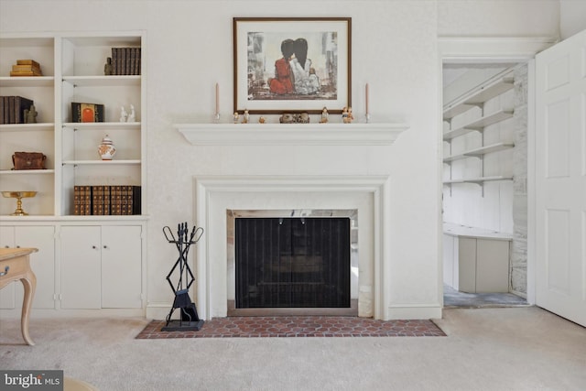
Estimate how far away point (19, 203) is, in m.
3.312
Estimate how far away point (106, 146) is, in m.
3.289
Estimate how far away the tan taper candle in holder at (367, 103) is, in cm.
316.8
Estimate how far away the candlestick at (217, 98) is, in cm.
317.2
